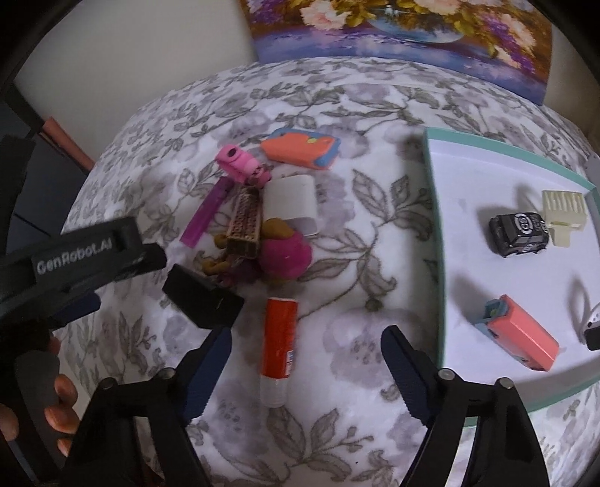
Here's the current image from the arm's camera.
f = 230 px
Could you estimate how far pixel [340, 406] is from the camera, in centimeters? Roughly 13.3 cm from the viewpoint.
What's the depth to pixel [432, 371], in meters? It's roughly 0.070 m from the lens.
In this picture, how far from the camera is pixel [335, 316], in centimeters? Pixel [335, 316] sits about 15.6 cm away.
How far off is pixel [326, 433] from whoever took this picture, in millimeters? It's roughly 128 mm from the lens.
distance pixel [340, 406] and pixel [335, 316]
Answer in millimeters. Roughly 64 mm in a straight line.
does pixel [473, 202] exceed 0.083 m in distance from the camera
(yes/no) Yes.
